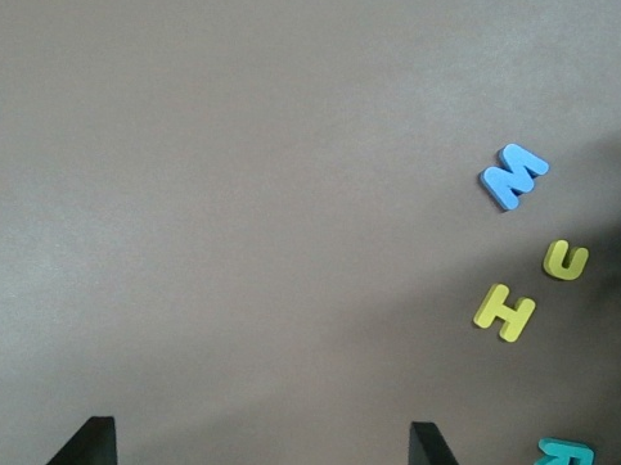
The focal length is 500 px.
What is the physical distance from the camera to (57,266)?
0.34 metres

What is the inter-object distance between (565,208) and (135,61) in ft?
1.00

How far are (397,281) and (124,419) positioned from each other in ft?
0.70

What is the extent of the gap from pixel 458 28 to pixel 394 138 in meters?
0.08

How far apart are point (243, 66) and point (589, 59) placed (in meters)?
0.23

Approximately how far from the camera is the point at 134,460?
340mm

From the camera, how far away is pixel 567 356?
1.122 feet

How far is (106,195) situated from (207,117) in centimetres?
8.8

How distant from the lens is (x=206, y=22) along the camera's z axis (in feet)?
1.10

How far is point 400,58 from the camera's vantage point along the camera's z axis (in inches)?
13.31

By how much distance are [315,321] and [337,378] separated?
1.67 inches

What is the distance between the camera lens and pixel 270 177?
338 millimetres

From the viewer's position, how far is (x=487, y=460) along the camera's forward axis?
34.3cm

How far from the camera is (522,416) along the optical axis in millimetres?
342

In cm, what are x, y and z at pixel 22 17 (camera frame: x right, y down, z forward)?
(-19.5, -14.6, 33.5)

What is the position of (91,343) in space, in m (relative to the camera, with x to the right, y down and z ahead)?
(-0.153, 0.078, 0.339)

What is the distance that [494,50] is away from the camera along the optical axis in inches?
13.33

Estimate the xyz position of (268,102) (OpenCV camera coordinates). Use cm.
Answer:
(-2.9, -8.7, 33.8)
